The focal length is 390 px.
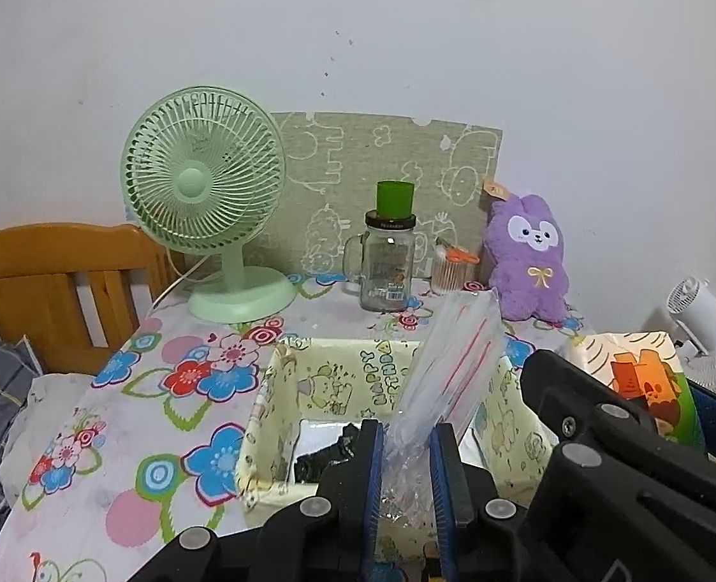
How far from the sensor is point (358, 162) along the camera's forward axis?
0.627 meters

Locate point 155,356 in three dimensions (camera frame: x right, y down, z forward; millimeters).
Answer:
(-264, 77, 457)

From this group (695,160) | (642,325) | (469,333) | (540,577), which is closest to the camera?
(540,577)

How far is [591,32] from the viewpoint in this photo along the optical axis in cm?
49.4

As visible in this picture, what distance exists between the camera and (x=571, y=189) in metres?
0.624

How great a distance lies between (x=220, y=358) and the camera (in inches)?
18.10

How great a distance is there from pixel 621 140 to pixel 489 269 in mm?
371

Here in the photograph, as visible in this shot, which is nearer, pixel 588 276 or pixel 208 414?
pixel 208 414

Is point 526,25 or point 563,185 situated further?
point 563,185

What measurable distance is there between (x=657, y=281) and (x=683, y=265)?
0.089m

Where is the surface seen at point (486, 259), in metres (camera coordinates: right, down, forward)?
(0.226, -0.058, 0.669)

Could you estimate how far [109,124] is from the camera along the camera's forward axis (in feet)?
1.902

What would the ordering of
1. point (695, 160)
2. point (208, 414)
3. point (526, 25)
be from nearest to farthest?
1. point (208, 414)
2. point (526, 25)
3. point (695, 160)

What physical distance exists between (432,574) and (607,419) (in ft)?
0.675

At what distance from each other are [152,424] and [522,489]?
0.345 m

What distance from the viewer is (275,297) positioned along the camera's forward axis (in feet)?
1.889

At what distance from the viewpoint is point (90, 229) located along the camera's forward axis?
633 mm

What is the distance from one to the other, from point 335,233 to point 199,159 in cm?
31.4

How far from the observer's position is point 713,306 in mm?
520

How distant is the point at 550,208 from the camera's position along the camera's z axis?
642 millimetres

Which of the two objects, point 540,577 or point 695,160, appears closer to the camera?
point 540,577

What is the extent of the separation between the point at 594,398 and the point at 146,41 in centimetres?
78.6

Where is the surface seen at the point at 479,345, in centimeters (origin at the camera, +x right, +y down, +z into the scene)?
(4.8, 2.1, 14.8)
